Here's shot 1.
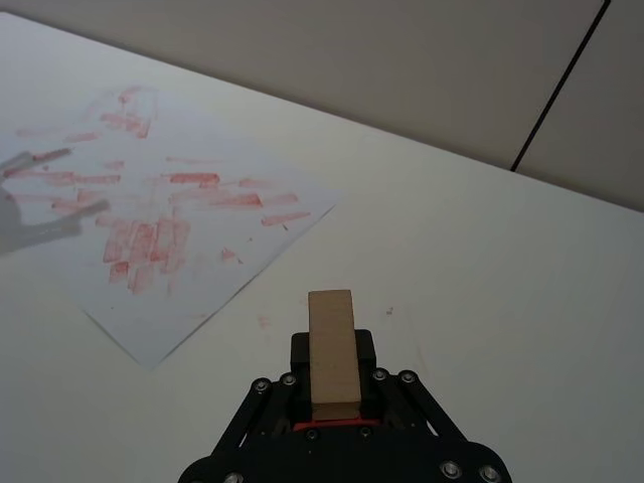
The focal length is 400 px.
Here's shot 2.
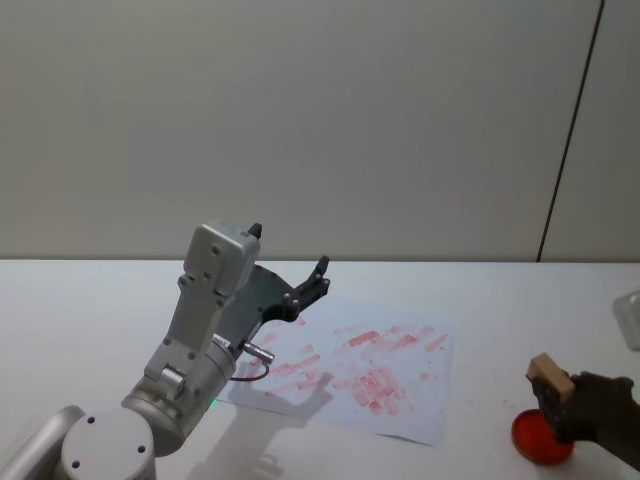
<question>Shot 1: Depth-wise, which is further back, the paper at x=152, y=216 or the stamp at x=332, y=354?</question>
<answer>paper</answer>
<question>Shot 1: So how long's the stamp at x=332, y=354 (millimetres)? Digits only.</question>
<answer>49</answer>
